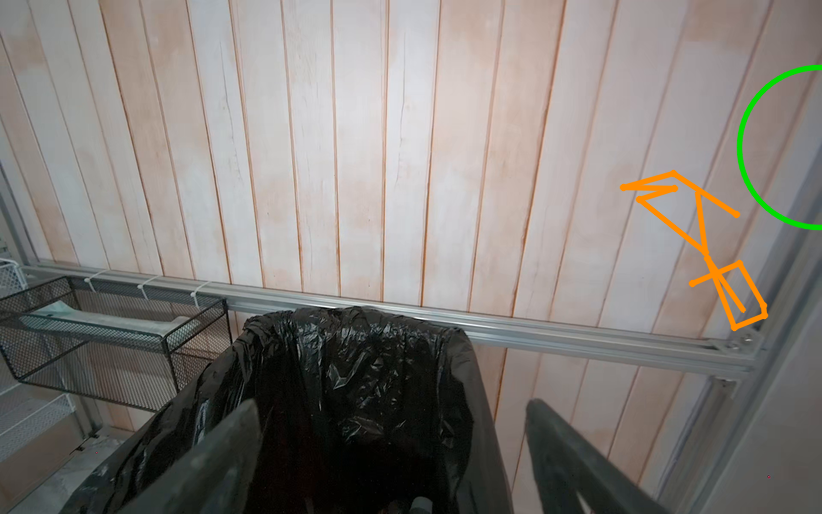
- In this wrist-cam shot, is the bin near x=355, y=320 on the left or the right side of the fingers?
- Left, that's it.
